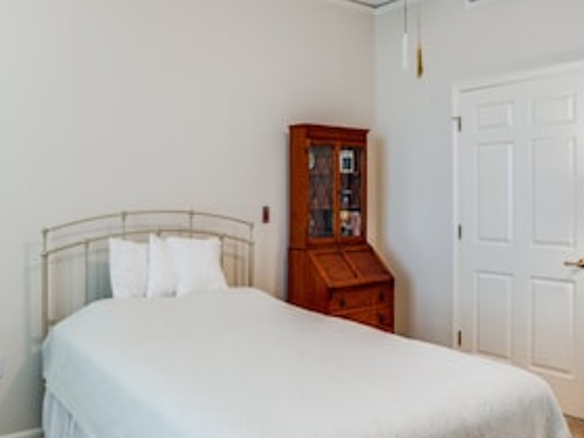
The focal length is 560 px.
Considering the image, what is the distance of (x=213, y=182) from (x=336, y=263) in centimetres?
109

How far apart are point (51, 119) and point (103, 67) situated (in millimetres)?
463

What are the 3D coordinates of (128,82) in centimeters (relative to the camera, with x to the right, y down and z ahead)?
(-101, -84, 325)

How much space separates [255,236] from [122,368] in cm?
193

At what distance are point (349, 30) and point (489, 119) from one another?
4.17ft

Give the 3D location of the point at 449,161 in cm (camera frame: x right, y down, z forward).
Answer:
(108, -43, 441)

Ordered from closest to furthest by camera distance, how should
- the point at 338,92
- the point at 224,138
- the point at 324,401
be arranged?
the point at 324,401
the point at 224,138
the point at 338,92

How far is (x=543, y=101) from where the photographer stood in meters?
3.93

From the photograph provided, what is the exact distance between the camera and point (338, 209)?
4.28m

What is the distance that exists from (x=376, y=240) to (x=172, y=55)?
236 cm

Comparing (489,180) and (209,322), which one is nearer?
(209,322)

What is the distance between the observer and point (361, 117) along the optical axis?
15.6ft

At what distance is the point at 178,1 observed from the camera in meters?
3.48

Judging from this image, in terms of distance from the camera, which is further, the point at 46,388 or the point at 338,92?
the point at 338,92

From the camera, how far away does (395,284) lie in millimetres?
4637

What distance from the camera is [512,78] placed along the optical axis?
4023mm

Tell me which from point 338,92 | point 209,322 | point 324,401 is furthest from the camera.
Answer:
point 338,92

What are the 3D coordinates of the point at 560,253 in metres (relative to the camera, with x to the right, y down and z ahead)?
(1.58, 0.20, 3.88)

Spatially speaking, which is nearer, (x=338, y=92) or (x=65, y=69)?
(x=65, y=69)

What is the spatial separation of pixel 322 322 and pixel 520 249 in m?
1.75

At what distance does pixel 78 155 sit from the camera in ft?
9.98

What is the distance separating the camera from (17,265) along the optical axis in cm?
282

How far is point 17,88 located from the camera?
2784 millimetres
